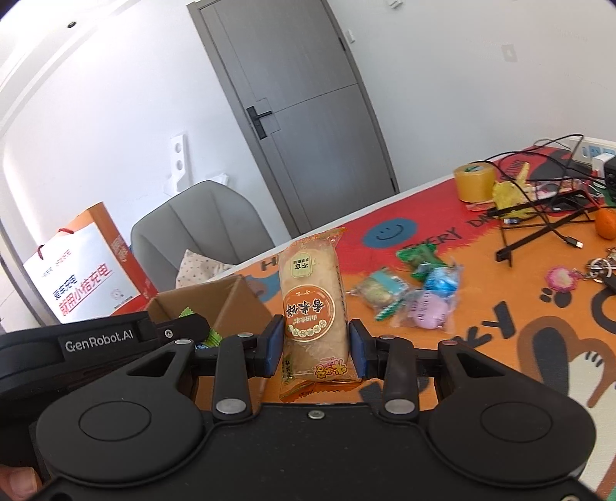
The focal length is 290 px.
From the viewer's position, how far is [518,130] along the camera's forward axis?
2.187 ft

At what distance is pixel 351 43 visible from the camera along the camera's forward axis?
4.912ft

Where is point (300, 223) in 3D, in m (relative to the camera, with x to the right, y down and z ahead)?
(-0.117, -0.224, 2.095)

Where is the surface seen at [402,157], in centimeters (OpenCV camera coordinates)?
(55.6, -62.7, 174.1)

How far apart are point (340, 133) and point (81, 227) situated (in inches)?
69.75

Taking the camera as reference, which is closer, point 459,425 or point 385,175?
point 459,425

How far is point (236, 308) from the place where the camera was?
0.279m

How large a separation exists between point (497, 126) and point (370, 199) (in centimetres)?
136.0

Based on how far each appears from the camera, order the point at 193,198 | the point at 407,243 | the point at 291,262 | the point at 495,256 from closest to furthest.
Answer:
the point at 291,262 < the point at 495,256 < the point at 407,243 < the point at 193,198

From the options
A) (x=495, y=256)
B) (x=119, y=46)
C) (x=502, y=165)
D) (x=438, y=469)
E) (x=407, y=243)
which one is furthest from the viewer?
(x=119, y=46)

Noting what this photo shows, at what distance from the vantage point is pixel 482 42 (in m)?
0.584

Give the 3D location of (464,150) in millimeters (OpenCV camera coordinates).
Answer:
(615, -432, 1023)

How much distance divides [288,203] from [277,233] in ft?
0.791

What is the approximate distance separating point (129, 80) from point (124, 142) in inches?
18.13

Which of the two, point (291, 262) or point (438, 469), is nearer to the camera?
point (438, 469)

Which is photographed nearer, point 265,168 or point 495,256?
point 495,256

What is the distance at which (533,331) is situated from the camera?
8.28 inches

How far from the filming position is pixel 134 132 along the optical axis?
1.582 meters

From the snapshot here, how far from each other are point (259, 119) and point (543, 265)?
6.041 ft

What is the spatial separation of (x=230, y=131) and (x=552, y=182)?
1.822 metres

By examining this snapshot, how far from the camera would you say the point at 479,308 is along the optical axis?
26.7 centimetres

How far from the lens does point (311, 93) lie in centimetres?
171.0

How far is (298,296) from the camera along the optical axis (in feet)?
0.455
